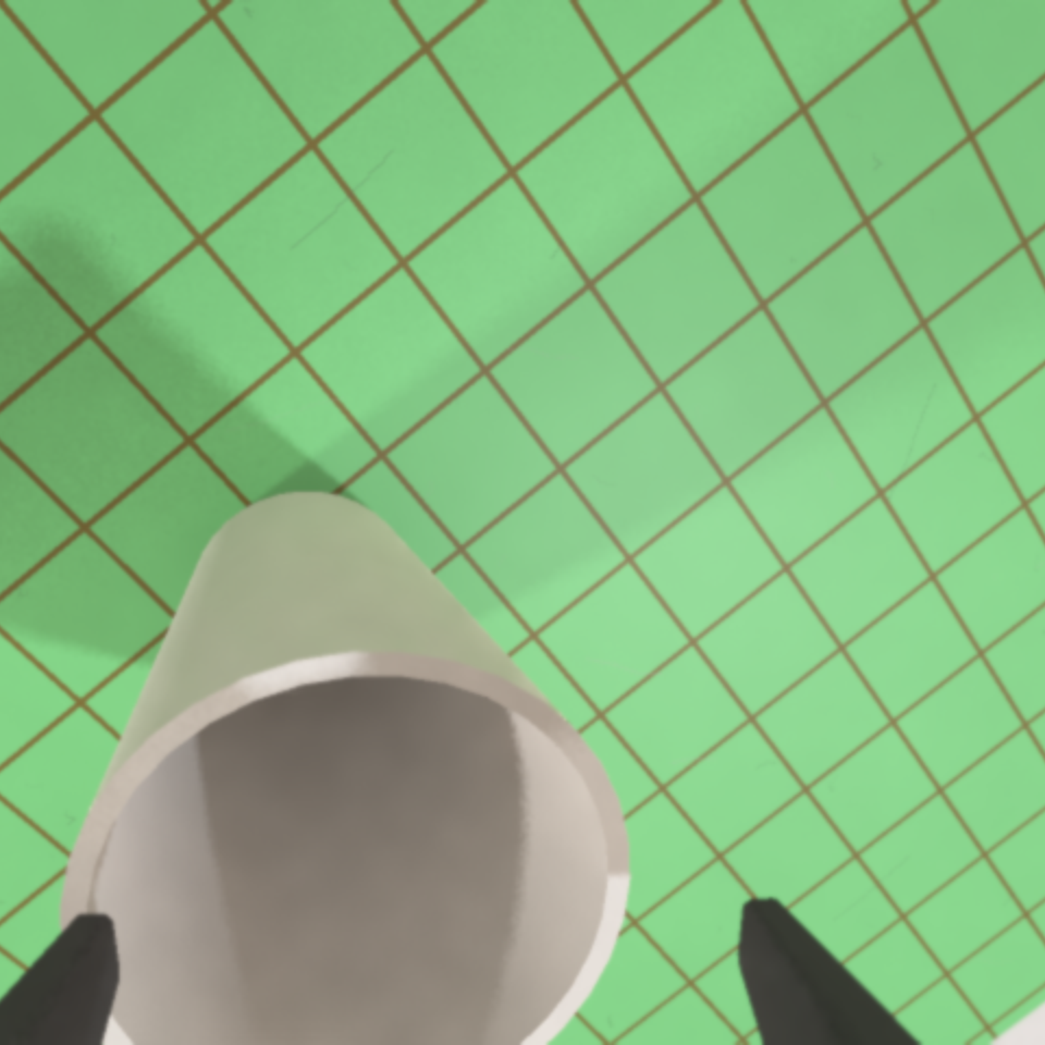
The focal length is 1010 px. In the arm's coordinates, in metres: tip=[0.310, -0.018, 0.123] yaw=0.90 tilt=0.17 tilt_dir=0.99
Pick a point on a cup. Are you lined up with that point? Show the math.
Cup: pixel (345, 810)
Where the gripper would land: (341, 598)
Gap right in the picture ≈ -0.004 m
Gap up in the picture ≈ -0.027 m
Picture right, in the arm's axes = (cos(yaw), sin(yaw)) = (cos(0.90), sin(0.90)) = (0.622, 0.783)
Picture up, in the arm's axes = (-sin(yaw), cos(yaw)) = (-0.783, 0.622)
Move = gap right × picture right + gap up × picture up = -0.004 × (0.622, 0.783) + (-0.027) × (-0.783, 0.622) = (0.019, -0.020) m
Goal = tip + move = (0.310, -0.018) + (0.019, -0.020) = (0.329, -0.038) m
Distance to move = √(0.019² + (-0.020)²) = 0.028 m
Lined up (within 0.02 m)? 0.028 ≥ 0.02, so no
